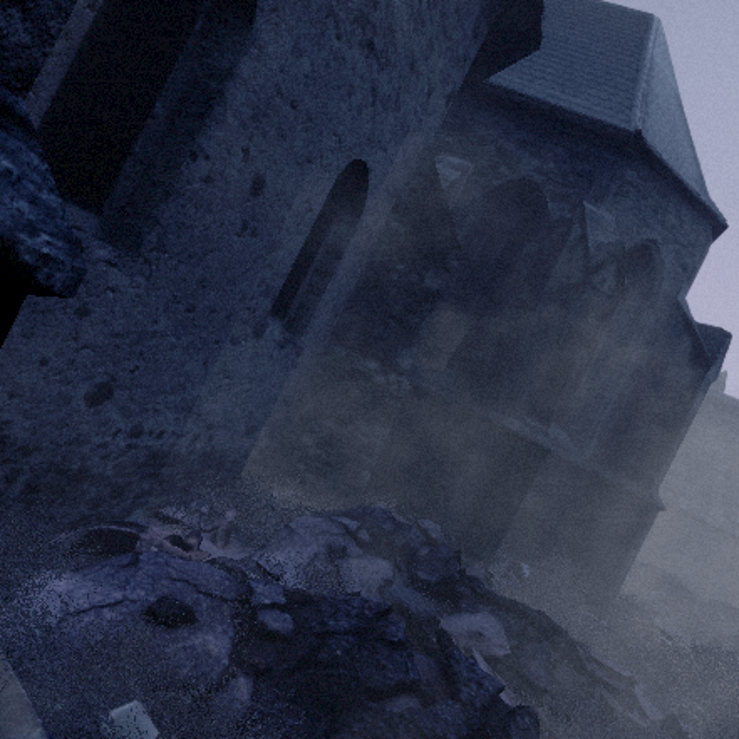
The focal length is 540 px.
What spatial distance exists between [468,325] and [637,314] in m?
3.16

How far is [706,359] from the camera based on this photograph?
9.13 meters

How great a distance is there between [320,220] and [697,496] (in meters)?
21.3

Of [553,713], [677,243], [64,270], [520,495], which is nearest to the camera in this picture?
[64,270]

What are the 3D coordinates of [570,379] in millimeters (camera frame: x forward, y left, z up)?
(7564, -2865, -140)

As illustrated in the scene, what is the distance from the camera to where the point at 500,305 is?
9241mm

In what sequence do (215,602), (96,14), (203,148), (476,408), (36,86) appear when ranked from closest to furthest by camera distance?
1. (36,86)
2. (96,14)
3. (215,602)
4. (203,148)
5. (476,408)

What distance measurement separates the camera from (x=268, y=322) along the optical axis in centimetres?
538

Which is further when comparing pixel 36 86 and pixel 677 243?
pixel 677 243

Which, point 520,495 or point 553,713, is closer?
point 553,713

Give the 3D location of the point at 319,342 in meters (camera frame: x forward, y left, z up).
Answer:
(6.77, 0.62, 0.34)

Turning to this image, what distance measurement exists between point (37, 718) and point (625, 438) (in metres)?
9.54

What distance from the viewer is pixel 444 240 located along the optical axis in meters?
6.98

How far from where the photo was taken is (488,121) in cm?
947

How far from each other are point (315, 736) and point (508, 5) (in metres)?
8.18

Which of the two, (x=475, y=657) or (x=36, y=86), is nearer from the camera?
(x=36, y=86)

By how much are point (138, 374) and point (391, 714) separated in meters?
2.78

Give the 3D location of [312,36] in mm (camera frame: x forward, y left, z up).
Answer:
(4008, 424, 2511)

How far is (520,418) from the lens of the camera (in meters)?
7.46

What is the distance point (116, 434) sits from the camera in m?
4.07

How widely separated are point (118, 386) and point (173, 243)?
1086 mm

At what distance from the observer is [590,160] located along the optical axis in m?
9.05

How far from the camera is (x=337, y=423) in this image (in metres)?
7.02
